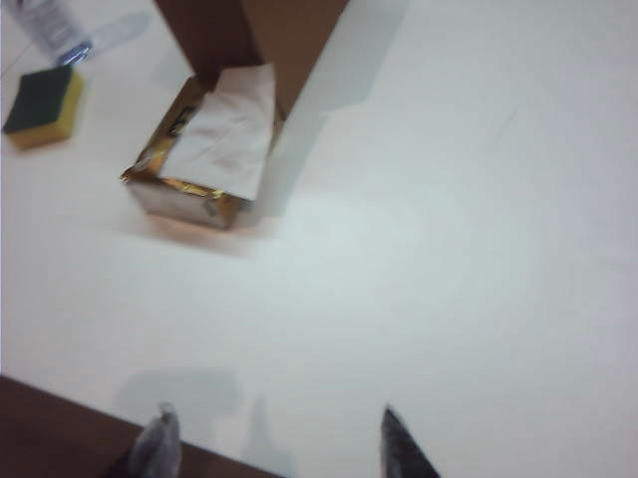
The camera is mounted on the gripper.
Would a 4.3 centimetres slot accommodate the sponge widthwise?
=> Nope
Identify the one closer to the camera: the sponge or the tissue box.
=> tissue box
